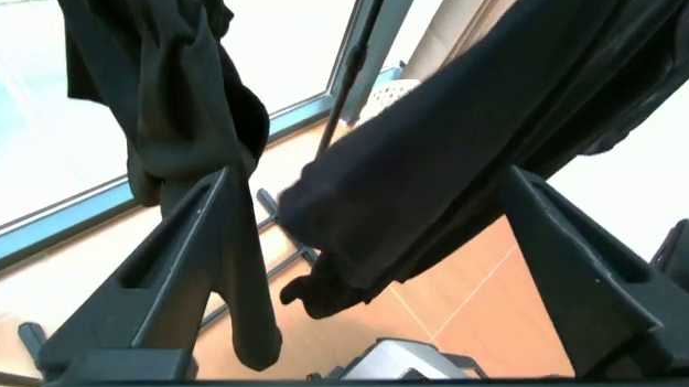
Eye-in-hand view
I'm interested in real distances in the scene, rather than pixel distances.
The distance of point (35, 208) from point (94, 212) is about 6.7 inches.
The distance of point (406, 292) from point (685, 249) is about 39.4 inches.
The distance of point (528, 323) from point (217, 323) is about 49.2 inches.
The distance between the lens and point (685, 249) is 20.5 inches.
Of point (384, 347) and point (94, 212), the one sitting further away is point (94, 212).
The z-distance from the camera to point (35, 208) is 45.4 inches.
